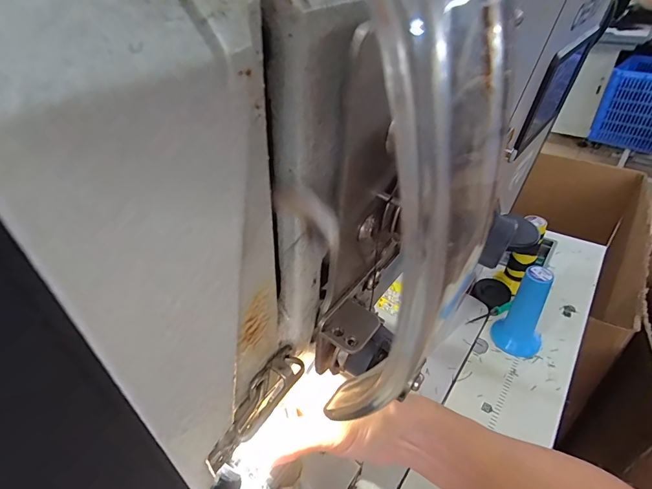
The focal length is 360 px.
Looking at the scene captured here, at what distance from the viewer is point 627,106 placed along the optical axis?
2.065 metres

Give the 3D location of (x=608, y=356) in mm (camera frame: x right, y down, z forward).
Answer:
(514, 203, 663)

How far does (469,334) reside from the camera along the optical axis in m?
0.504

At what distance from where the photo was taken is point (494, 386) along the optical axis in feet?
1.466

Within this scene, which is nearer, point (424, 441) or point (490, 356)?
point (424, 441)

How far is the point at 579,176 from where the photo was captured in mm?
1110

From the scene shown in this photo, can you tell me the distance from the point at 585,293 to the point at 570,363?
139mm

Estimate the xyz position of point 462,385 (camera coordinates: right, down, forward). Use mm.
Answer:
(170, 174, 452)

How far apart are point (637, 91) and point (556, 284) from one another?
7.141 ft

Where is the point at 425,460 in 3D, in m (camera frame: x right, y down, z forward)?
(0.070, 0.152, 0.256)

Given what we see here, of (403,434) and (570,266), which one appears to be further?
(570,266)

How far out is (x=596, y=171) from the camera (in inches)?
42.59

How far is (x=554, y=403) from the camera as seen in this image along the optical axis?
42.5cm

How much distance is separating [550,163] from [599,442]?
2.513ft

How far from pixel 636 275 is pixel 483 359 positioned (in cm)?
54.1

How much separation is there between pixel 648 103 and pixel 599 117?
9.82 inches

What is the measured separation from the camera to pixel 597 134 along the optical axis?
89.85 inches

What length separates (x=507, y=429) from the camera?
40.9cm

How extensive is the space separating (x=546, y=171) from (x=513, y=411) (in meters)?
0.950

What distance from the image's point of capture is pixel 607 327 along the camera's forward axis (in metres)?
0.641

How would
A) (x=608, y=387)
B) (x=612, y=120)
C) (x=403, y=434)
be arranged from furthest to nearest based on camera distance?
(x=612, y=120), (x=608, y=387), (x=403, y=434)

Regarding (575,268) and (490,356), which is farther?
(575,268)

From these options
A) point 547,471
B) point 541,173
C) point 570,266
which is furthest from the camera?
point 541,173
